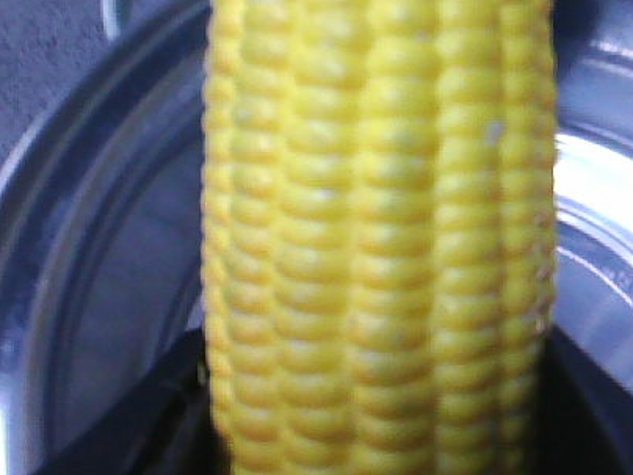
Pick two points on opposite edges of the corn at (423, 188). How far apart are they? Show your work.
Real size ≈ 4.2 cm
Edges: (204, 186), (552, 190)
Apparent size = √((552 − 204)² + (190 − 186)²) = 348 px
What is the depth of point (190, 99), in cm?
19.8
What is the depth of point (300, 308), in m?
0.087
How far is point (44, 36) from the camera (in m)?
0.362
